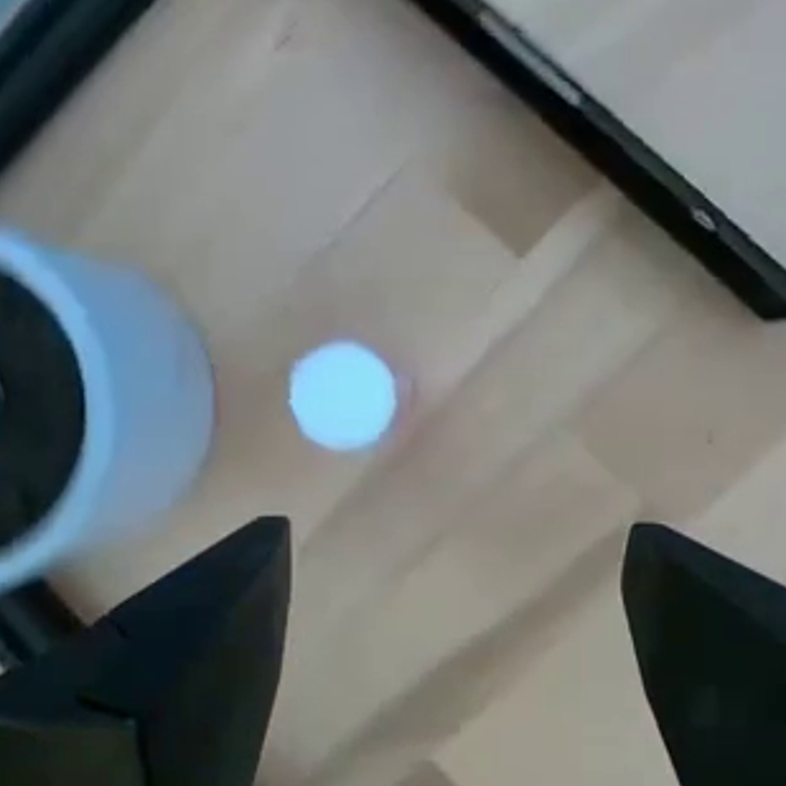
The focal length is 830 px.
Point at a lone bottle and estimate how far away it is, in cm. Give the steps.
Location: (339, 390)
Opposite edges: (288, 396), (398, 396)
Span in pixels = 398 − 288 = 110 px
True span ≈ 2.8 cm
Distance from the camera = focal length × true span ÷ span in pixels = 830 × 2.8 ÷ 110 = 21.1 cm
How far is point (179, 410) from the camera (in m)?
0.246
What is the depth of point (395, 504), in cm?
27.1
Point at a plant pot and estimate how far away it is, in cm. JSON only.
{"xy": [87, 410], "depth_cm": 20.7}
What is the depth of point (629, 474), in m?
0.259
